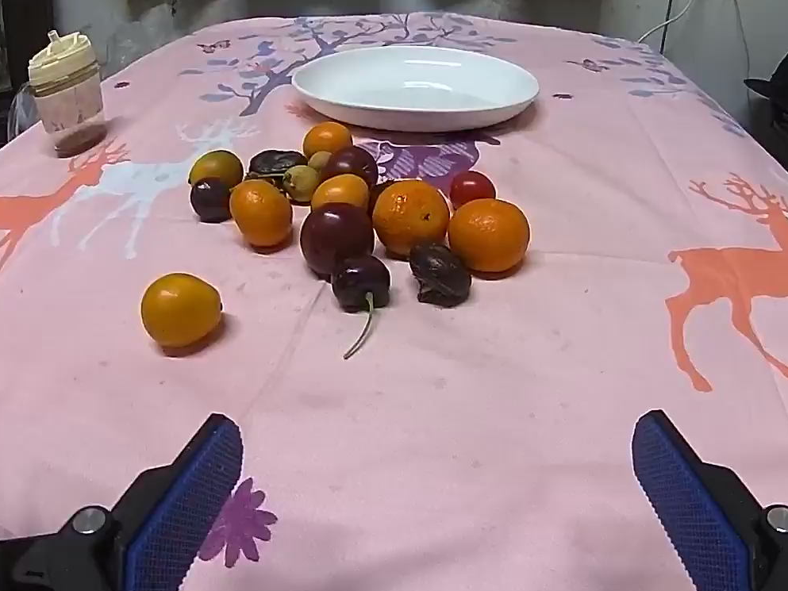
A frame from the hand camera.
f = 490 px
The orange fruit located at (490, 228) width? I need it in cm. about 4.4 cm
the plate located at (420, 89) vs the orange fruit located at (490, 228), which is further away the plate
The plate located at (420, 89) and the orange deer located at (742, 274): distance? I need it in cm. about 38.7 cm
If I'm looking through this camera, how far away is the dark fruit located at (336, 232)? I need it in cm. about 25.0 cm
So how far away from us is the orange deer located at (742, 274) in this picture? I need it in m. about 0.277 m
